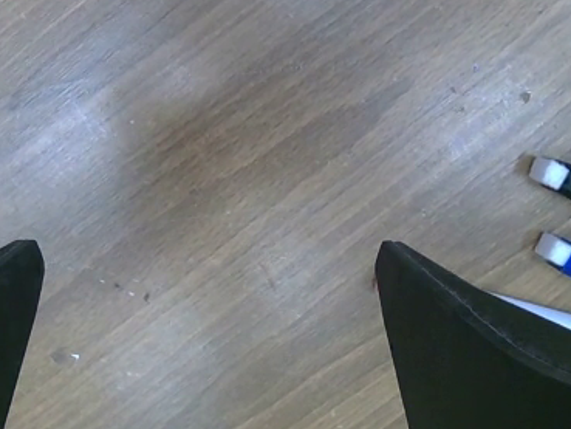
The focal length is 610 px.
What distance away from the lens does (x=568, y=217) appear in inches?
10.05

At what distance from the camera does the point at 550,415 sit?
2.91 inches

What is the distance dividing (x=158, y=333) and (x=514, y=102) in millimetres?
168

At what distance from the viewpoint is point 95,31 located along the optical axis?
21.5 centimetres

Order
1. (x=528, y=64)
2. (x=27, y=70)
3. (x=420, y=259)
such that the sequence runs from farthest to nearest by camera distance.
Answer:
(x=528, y=64)
(x=27, y=70)
(x=420, y=259)

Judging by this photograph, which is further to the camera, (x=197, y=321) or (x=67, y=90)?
(x=197, y=321)

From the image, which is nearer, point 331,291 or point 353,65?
point 353,65

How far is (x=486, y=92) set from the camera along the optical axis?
23.8cm

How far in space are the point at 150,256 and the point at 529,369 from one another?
0.595ft

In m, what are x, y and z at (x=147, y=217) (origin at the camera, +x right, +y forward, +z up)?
(-0.054, 0.235, -0.001)

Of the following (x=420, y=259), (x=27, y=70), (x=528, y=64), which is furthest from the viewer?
(x=528, y=64)

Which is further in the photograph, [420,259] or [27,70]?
[27,70]

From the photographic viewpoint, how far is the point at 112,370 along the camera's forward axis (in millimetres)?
250

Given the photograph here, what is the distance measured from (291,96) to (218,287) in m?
0.081

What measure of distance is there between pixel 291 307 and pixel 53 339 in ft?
0.323

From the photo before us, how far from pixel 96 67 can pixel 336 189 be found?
0.103m

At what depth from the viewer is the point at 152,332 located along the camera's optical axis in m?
0.248

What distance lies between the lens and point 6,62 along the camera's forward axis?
0.214 meters

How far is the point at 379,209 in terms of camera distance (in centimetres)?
24.5

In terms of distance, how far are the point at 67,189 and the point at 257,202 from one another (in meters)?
0.074

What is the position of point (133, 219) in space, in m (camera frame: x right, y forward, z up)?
(-0.060, 0.235, -0.002)

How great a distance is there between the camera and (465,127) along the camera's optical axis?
24.0 cm

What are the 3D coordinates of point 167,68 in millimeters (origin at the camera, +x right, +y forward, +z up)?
(-44, 221, 54)
